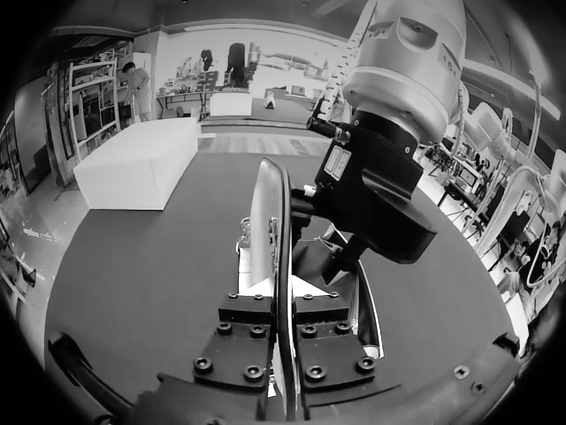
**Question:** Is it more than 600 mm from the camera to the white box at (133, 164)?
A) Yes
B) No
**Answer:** B

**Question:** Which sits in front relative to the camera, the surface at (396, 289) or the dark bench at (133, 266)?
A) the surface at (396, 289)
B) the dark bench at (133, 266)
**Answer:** B

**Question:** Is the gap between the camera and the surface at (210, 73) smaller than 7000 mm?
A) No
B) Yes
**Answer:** B

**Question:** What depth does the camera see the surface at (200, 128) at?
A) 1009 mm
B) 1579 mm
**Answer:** A

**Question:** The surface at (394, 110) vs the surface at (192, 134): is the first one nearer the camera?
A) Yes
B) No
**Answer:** A

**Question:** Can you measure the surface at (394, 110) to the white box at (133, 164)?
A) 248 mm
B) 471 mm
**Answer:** B

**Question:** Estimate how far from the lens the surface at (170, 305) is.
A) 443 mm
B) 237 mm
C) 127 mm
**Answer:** B

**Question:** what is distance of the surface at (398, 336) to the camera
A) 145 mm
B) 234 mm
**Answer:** B

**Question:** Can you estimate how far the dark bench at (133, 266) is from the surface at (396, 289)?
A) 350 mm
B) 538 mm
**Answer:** B

